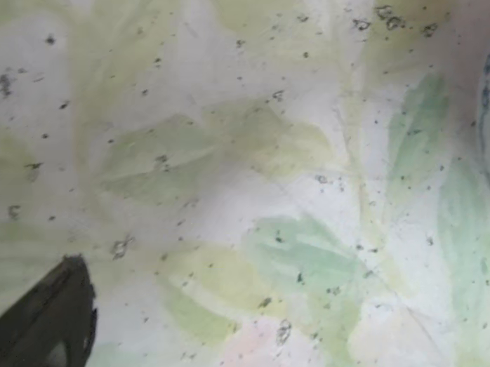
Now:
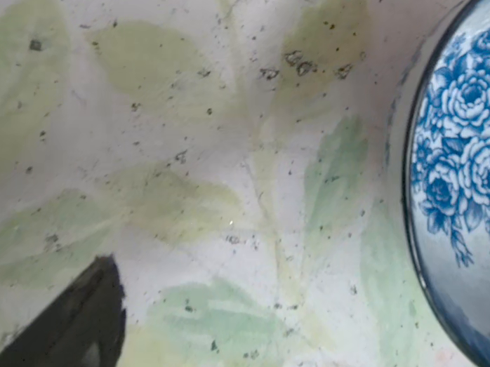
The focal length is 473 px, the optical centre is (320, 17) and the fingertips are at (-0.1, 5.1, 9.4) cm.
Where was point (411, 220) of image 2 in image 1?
out of view
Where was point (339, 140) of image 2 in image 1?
[422, 95]
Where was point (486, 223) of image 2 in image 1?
out of view
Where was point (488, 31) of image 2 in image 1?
out of view
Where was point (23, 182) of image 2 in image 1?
[139, 103]
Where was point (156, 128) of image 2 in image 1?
[257, 66]
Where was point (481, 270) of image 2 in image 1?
out of view
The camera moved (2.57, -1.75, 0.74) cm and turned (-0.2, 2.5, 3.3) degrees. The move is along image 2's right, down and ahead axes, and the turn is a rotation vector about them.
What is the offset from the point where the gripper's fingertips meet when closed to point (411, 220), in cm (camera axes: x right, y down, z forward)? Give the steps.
In image 1: out of view, so can't triangulate
Depth by eye ≈ 12.1 cm
Right of the camera ≈ 2.3 cm
Down from the camera ≈ 4.9 cm
From the fingertips = (right, down, depth) - fingertips = (2.3, 4.9, 12.1) - (-0.1, 5.1, 9.4) = (2.4, -0.2, 2.7) cm
Between the fingers? no
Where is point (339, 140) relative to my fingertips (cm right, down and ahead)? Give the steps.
In image 1: (422, 95)
Lens distortion: small
Corrected for the turn = (422, 95) rotated by (0.2, -2.5, -3.3) degrees = (405, 87)
Shift in x = 405 - 339 = 66 px
Pixels from centre = 405 - 320 = 85 px
Depth = (focal length × move right - pixels from centre × move ahead) / shift = (473 × 2.57 - 85 × 0.74) / 66 = (1215.61 - 62.9) / 66 = 1152.71 / 66 = 17.5 cm
Right of the camera ≈ 0.7 cm
Down from the camera ≈ 4.3 cm
From the fingertips = (right, down, depth) - fingertips = (0.7, 4.3, 17.5) - (-0.1, 5.1, 9.4) = (0.8, -0.8, 8.1) cm
Between the fingers? no
